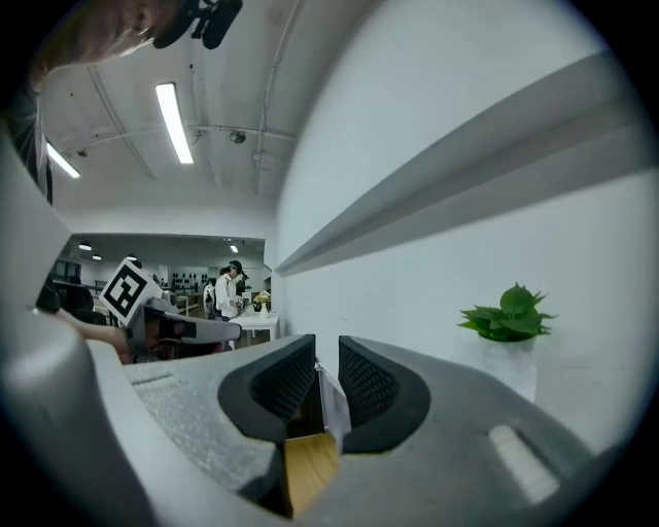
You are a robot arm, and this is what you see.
**Tell me which of point (x=375, y=273) and point (x=230, y=145) is more distant from the lens.**
Point (x=230, y=145).

**Based on this photo, what's the distance between point (x=337, y=171) and point (x=205, y=166) (m)?**
3.02 metres.

**In this image, which is closer: point (x=448, y=197) or point (x=226, y=305)?**
Point (x=448, y=197).

**In this picture, how far from the camera is point (x=205, y=166) (m)?**
2.13 metres.

**How far does point (x=337, y=171) lie from the point of view of this shot (m)?**
0.65 metres.

**what depth is point (x=222, y=237) at
In m, please.**
2.74 metres.

